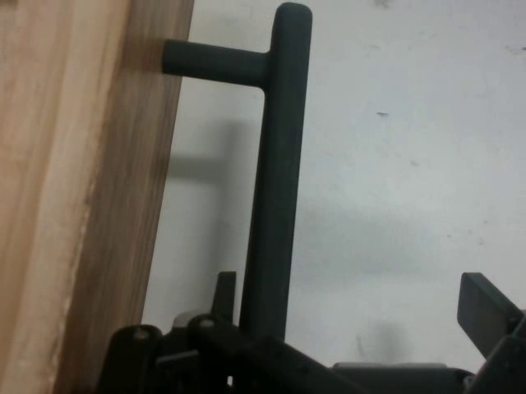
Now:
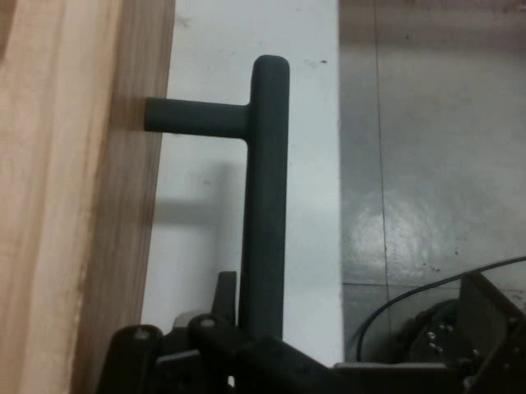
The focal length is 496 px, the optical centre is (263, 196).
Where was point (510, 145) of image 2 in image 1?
out of view
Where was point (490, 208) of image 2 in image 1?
out of view
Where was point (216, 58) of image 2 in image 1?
[416, 36]
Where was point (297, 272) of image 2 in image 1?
[507, 256]
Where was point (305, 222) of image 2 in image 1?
[513, 206]
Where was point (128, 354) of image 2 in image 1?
on the gripper
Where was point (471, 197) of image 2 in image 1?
out of view
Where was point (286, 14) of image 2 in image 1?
out of view
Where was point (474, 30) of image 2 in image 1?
out of view
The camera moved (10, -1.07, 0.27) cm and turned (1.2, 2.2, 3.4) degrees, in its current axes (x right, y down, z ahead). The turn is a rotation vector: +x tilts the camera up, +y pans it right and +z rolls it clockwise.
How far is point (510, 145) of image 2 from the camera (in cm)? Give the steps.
In image 1: out of view, so can't triangulate
Depth ≈ 103.7 cm
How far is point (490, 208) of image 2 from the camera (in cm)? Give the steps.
In image 1: out of view, so can't triangulate
Depth ≈ 99.1 cm
